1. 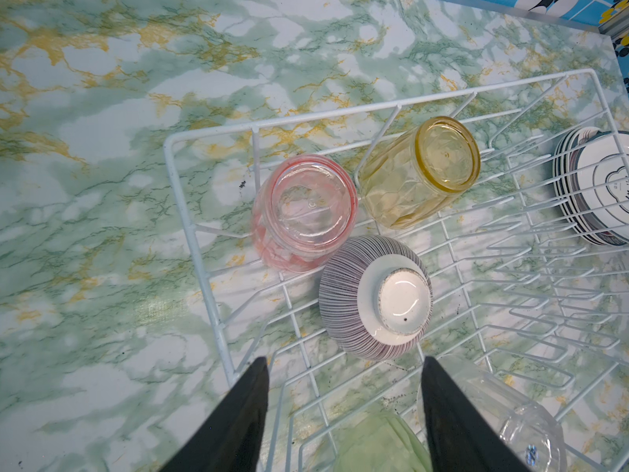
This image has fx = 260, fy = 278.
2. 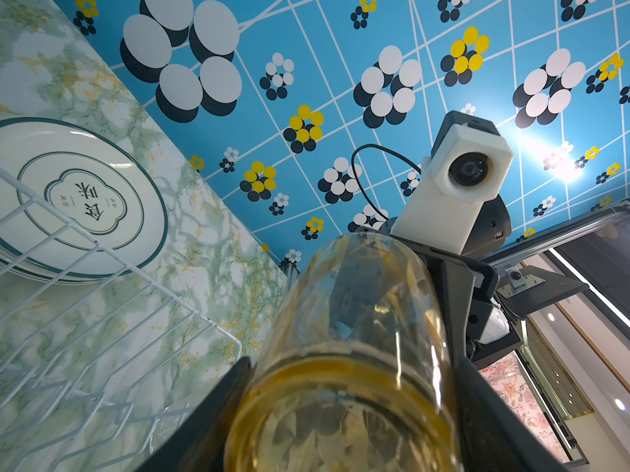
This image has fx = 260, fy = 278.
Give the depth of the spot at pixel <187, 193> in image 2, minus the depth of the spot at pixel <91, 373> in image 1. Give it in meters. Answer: 0.293 metres
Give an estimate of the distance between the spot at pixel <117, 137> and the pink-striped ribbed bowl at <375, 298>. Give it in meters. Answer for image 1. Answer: 0.262 metres
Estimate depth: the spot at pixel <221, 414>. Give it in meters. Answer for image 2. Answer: 0.071 metres
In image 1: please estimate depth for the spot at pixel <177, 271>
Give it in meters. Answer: 0.254 metres
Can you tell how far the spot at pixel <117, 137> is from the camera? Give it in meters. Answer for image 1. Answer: 0.254 metres
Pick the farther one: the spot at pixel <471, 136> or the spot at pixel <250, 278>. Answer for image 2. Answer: the spot at pixel <250, 278>
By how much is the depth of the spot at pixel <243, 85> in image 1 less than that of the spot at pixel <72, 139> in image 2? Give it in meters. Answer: 0.060 metres
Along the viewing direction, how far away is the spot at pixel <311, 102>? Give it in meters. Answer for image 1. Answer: 0.300 metres
